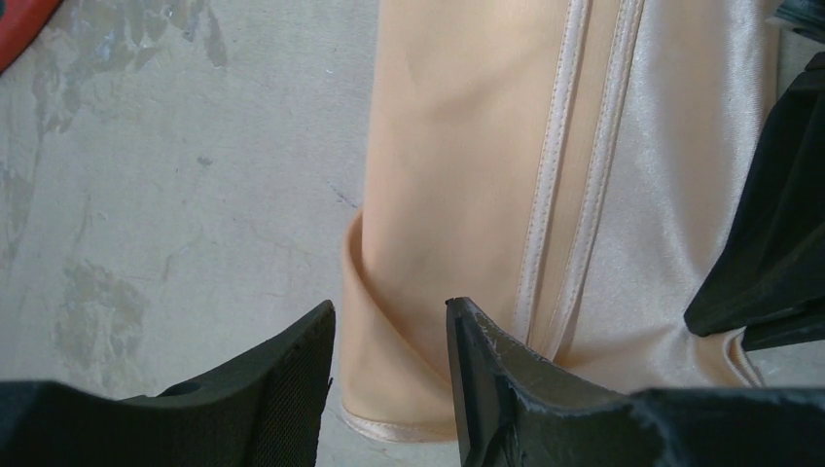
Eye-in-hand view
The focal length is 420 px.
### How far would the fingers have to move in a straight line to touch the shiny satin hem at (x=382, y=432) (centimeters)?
8.1

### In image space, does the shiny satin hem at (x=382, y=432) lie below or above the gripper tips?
below

